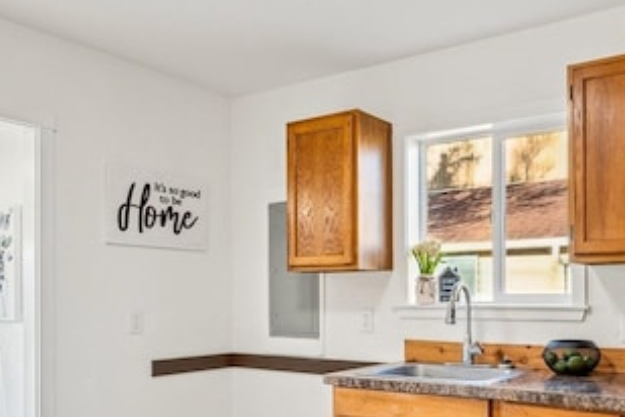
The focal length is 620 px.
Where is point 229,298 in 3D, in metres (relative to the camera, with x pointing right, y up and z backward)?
(-0.52, -0.60, -4.09)

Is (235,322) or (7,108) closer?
(7,108)

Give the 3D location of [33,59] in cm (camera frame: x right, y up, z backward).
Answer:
(-129, 68, -333)

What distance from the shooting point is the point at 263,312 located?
154 inches

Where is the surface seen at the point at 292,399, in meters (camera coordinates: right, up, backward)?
(-0.12, -1.16, -3.67)

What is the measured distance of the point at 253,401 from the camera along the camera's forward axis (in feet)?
12.7

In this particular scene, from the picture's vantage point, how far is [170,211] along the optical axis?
382cm

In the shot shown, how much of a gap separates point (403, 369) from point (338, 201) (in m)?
0.91

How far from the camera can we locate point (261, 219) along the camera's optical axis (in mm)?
3994

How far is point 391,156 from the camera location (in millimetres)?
3378

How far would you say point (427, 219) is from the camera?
10.9ft

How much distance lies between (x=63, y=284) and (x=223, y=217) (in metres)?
1.12

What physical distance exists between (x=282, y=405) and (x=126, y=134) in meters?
1.77

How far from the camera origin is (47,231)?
3248 mm

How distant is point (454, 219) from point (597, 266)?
2.76ft

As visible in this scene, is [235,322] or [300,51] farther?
[235,322]

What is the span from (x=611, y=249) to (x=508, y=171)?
849mm

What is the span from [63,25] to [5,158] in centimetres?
115

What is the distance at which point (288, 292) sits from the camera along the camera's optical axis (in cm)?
381

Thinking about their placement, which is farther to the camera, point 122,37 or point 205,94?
point 205,94

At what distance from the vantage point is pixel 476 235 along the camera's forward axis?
3115 mm
